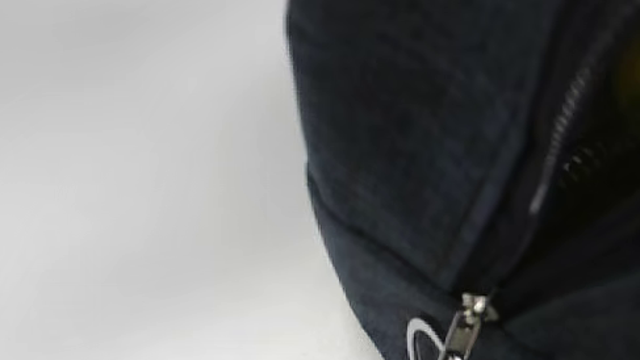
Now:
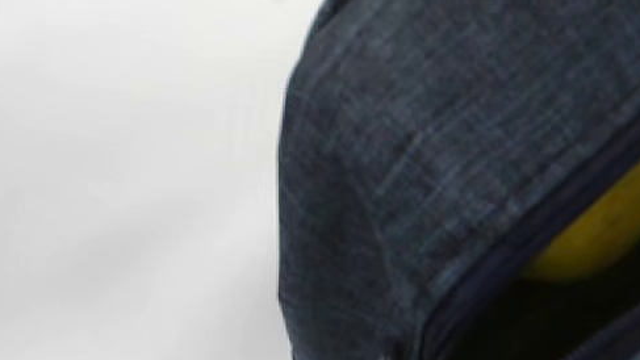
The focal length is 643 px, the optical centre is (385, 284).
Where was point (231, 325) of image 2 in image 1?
[231, 148]
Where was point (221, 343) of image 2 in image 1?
[214, 167]
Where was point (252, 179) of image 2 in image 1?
out of view
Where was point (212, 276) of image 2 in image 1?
[216, 84]
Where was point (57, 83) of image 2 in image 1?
out of view
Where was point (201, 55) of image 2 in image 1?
out of view
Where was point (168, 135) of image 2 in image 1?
out of view
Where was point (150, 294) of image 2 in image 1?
[135, 92]
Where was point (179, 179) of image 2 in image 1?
out of view
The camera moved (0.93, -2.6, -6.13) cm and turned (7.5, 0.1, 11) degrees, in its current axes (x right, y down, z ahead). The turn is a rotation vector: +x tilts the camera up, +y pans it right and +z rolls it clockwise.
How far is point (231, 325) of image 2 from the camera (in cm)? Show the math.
Match in image 1: (231, 148)
Lens distortion: small
Corrected for the turn = (231, 148) rotated by (-7.5, -0.1, -11) degrees = (217, 265)
Disparity in y = 265 - 325 = -60 px
Pixels from centre = 265 - 284 = -19 px
Depth = (focal length · move down - pixels from centre · move ahead) / disparity = (643 · (-2.6) - (-19) · (-6.13)) / (-60) = (-1671.8 - 116.47) / (-60) = -1788.27 / (-60) = 29.8 cm
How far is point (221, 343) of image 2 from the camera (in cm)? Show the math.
Match in image 1: (214, 167)
Lens distortion: small
Corrected for the turn = (214, 167) rotated by (-7.5, -0.1, -11) degrees = (204, 286)
Disparity in y = 286 - 343 = -57 px
Pixels from centre = 286 - 284 = 2 px
Depth = (focal length · move down - pixels from centre · move ahead) / disparity = (643 · (-2.6) - 2 · (-6.13)) / (-57) = (-1671.8 - (-12.26)) / (-57) = -1659.54 / (-57) = 29.1 cm
